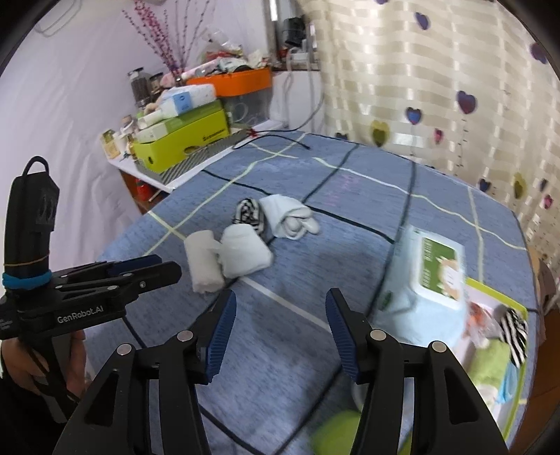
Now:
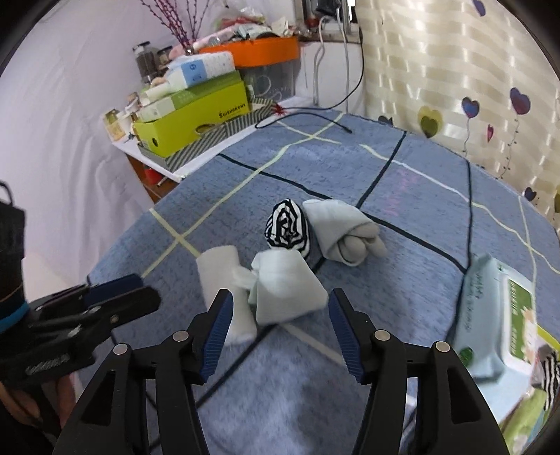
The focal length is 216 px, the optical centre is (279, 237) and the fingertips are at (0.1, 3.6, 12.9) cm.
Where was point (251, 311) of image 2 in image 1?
[220, 270]
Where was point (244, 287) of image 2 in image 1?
[215, 252]
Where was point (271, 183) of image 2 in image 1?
[241, 189]
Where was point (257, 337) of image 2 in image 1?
[224, 287]
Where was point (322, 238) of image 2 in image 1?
[271, 221]
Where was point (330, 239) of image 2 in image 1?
[275, 220]
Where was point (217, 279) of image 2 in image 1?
[198, 250]
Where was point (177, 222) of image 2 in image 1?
[170, 219]
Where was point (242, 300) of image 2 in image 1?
[214, 262]
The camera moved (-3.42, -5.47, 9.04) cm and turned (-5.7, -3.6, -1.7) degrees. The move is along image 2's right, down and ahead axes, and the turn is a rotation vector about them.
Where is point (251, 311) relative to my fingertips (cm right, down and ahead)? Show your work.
In image 1: (220, 270)
Lens distortion: small
Corrected for the turn = (220, 270) rotated by (5.7, 3.6, 1.7) degrees = (234, 246)
Parallax in y = 246 - 311 = -65 px
Pixels from centre = 246 - 237 = 9 px
Depth = (focal length * move down - pixels from centre * move ahead) / parallax = (216 * (-5.47) - 9 * 9.04) / (-65) = (-1181.52 - 81.36) / (-65) = -1262.88 / (-65) = 19.4 cm
Right of the camera: about -2.6 cm
Down from the camera: about 7.0 cm
Offset = (right, down, depth) - fingertips = (-2.6, 7.0, 19.4) - (0.1, 3.6, 12.9) = (-2.7, 3.4, 6.5) cm
Between the fingers? no
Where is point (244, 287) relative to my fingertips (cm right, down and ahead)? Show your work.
In image 1: (215, 252)
Lens distortion: small
Corrected for the turn = (215, 252) rotated by (5.7, 3.6, 1.7) degrees = (230, 229)
Parallax in y = 229 - 287 = -58 px
Pixels from centre = 229 - 237 = -8 px
Depth = (focal length * move down - pixels from centre * move ahead) / parallax = (216 * (-5.47) - (-8) * 9.04) / (-58) = (-1181.52 - (-72.32)) / (-58) = -1109.2 / (-58) = 19.1 cm
Right of the camera = (x - centre x) * depth / focal length = (244 - 279) * 19.1 / 216 = -3.1 cm
Down from the camera = (y - centre y) * depth / focal length = (287 - 237) * 19.1 / 216 = 4.4 cm
Offset = (right, down, depth) - fingertips = (-3.1, 4.4, 19.1) - (0.1, 3.6, 12.9) = (-3.2, 0.8, 6.2) cm
Between the fingers? no
